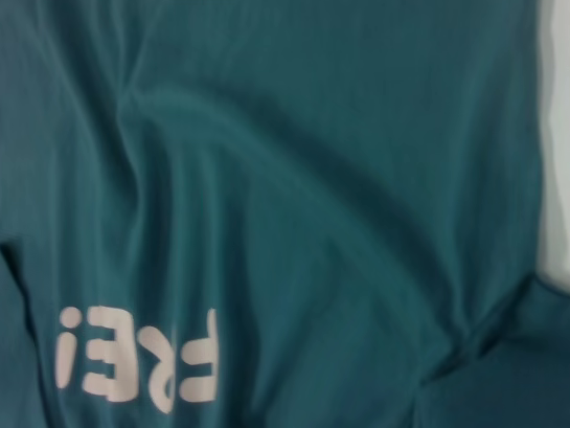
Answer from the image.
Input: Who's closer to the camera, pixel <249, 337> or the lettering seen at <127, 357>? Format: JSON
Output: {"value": "pixel <249, 337>"}
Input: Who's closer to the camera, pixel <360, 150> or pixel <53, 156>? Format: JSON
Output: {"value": "pixel <360, 150>"}
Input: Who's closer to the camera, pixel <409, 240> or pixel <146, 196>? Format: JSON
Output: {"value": "pixel <409, 240>"}
